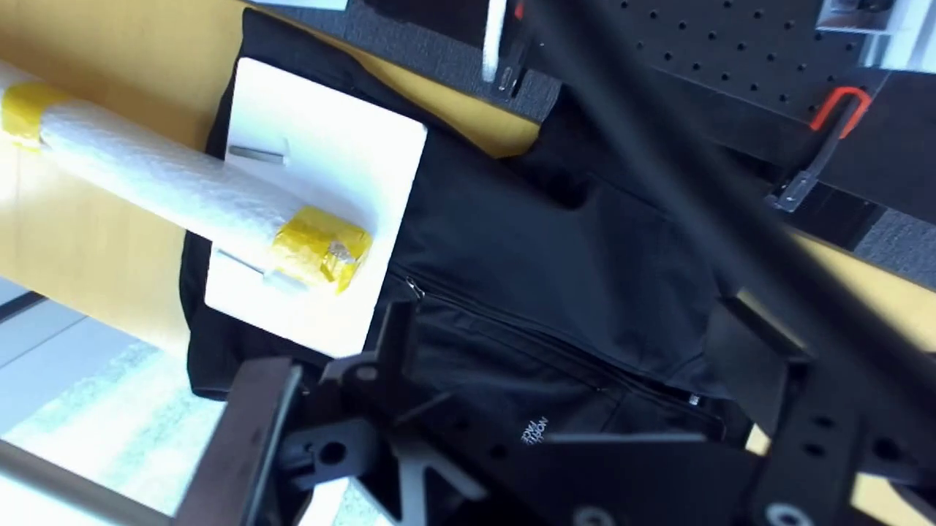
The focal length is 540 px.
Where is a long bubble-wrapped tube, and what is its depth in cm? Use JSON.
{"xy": [287, 238], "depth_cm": 50.6}
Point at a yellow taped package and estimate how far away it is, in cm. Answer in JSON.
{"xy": [319, 243], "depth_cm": 50.7}
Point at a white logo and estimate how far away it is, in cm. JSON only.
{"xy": [534, 426], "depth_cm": 61.0}
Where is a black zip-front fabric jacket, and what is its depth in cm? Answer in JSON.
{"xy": [557, 276], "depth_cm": 54.5}
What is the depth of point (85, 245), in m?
0.663
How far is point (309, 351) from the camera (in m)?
0.643
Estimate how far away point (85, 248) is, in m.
0.664
